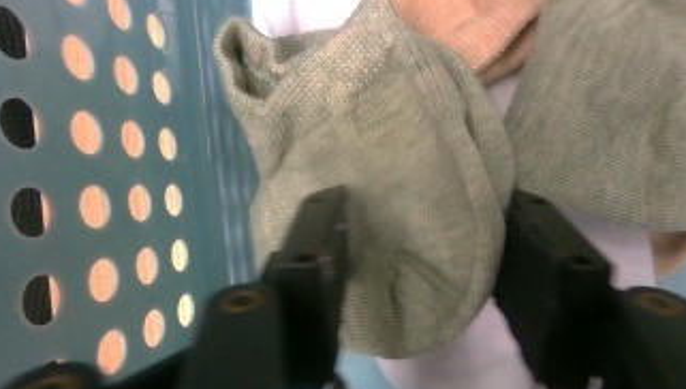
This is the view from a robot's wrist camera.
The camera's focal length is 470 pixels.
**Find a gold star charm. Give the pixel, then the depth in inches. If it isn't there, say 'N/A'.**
N/A

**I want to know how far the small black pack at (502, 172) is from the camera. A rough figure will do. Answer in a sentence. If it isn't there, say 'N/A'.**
N/A

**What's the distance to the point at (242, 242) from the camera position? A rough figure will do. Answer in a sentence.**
It's roughly 6 inches from the lens.

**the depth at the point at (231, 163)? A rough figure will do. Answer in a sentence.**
The camera is 6 inches from the point at (231, 163).

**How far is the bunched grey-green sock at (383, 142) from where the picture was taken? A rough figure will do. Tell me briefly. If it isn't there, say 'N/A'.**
Close to 4 inches.

